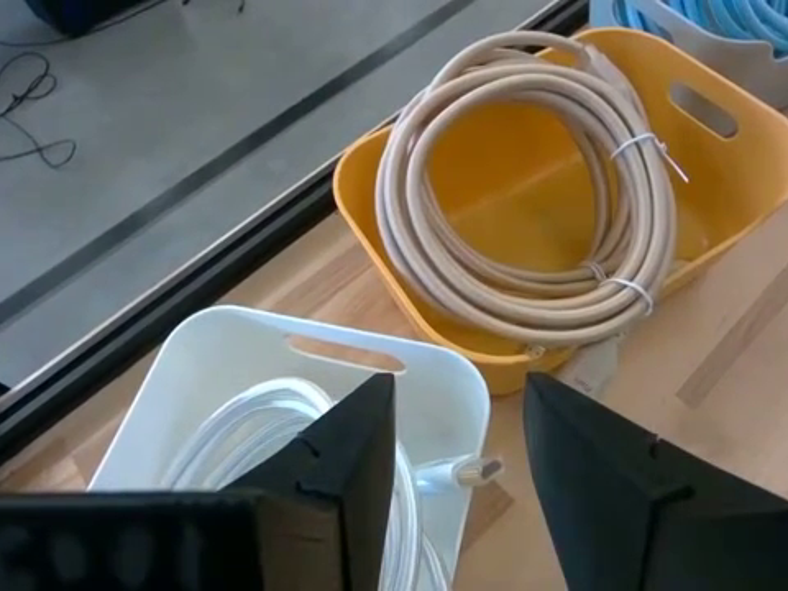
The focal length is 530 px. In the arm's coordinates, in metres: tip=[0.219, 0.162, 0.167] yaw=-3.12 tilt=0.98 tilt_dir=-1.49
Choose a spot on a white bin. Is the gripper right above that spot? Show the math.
White bin: pixel (197, 371)
Going straight down, the gripper lands at: (467, 555)
Offset right in the picture ≈ -0.113 m
Offset up in the picture ≈ 0.061 m
Picture right, in the arm's axes = (cos(yaw), sin(yaw)) = (cos(-3.12), sin(-3.12)) = (-1.000, -0.022)
Picture up, in the arm's axes = (-sin(yaw), cos(yaw)) = (0.022, -1.000)
Move = offset right × picture right + offset up × picture up = -0.113 × (-1.000, -0.022) + 0.061 × (0.022, -1.000) = (0.114, -0.059) m
New position = tip + move = (0.219, 0.162) + (0.114, -0.059) = (0.333, 0.103) m
Length of the move = √(0.114² + (-0.059)²) = 0.128 m
Lined up (within 0.02 m)? 0.128 ≥ 0.02, so no
